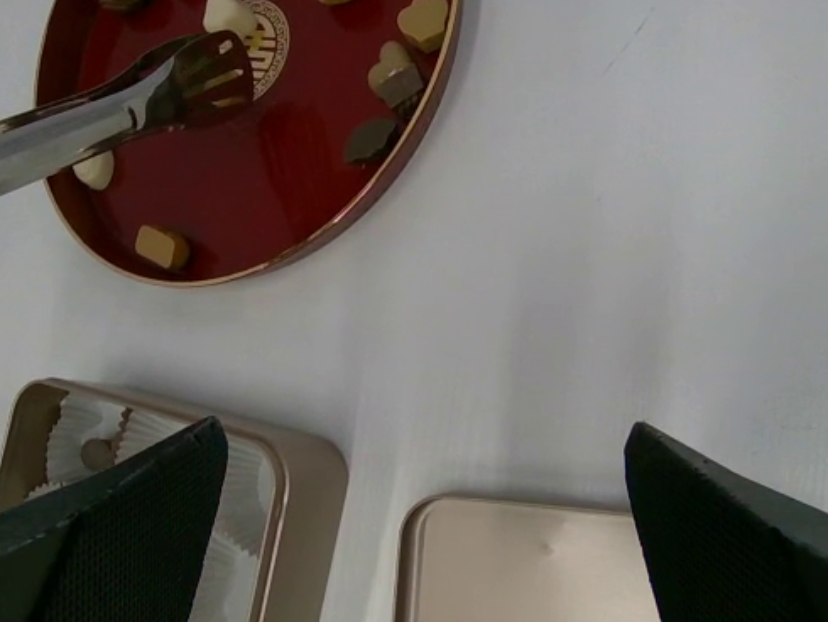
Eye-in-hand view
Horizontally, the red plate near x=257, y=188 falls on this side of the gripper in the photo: left
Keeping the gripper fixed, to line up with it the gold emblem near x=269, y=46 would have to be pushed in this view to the right.
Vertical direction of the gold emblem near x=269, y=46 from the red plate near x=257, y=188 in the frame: up
